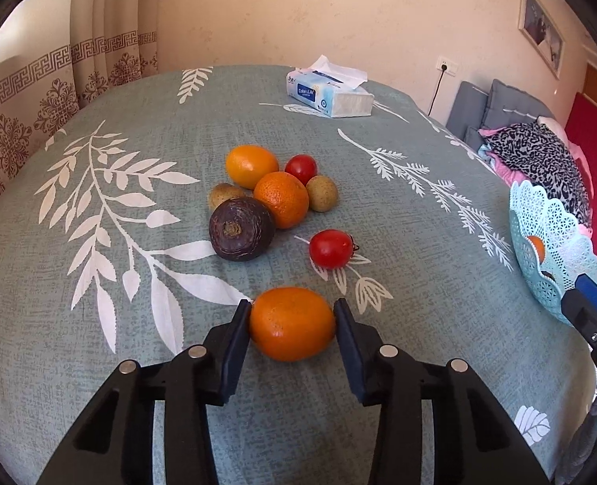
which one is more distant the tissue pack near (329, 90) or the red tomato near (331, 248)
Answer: The tissue pack.
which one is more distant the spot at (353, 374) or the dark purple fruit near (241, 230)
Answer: The dark purple fruit near (241, 230).
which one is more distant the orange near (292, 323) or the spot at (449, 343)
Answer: The spot at (449, 343).
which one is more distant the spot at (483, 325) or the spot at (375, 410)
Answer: The spot at (483, 325).
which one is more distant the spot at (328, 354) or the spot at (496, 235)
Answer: The spot at (496, 235).
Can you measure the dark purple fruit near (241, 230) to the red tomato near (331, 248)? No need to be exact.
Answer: ~55 millimetres.
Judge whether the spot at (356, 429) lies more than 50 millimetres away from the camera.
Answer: Yes.
